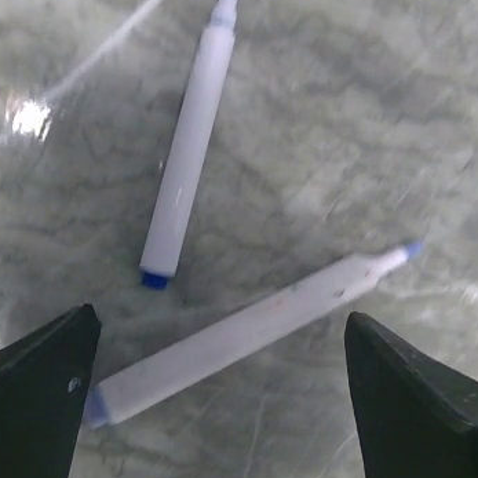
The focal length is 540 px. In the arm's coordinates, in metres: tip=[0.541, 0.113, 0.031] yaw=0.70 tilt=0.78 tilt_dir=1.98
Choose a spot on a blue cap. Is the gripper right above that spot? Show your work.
Blue cap: at (153, 281)
Where the gripper would land: (211, 312)
Offset right in the picture ~ -0.018 m
Offset up in the picture ~ 0.011 m
Picture right, in the arm's axes = (cos(yaw), sin(yaw)) = (cos(0.70), sin(0.70)) = (0.765, 0.644)
Picture up, in the arm's axes = (-sin(yaw), cos(yaw)) = (-0.644, 0.765)
Move = offset right * picture right + offset up * picture up = -0.018 * (0.765, 0.644) + 0.011 * (-0.644, 0.765) = (-0.021, -0.003) m
Target = tip + move = (0.541, 0.113) + (-0.021, -0.003) = (0.520, 0.110) m
Length of the move = sqrt((-0.021)**2 + (-0.003)**2) = 0.021 m
Lined up (within 0.02 m)? 0.021 >= 0.02, so no
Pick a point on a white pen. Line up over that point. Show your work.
White pen: at (196, 120)
Where the gripper would land: (211, 312)
Offset right in the picture ~ -0.006 m
Offset up in the picture ~ 0.055 m
Picture right, in the arm's axes = (cos(yaw), sin(yaw)) = (cos(0.70), sin(0.70)) = (0.765, 0.644)
Picture up, in the arm's axes = (-sin(yaw), cos(yaw)) = (-0.644, 0.765)
Move = offset right * picture right + offset up * picture up = -0.006 * (0.765, 0.644) + 0.055 * (-0.644, 0.765) = (-0.040, 0.038) m
Target = tip + move = (0.541, 0.113) + (-0.040, 0.038) = (0.501, 0.151) m
Length of the move = sqrt((-0.040)**2 + 0.038**2) = 0.055 m
Lined up to begin with (within 0.02 m)? 0.055 >= 0.02, so no
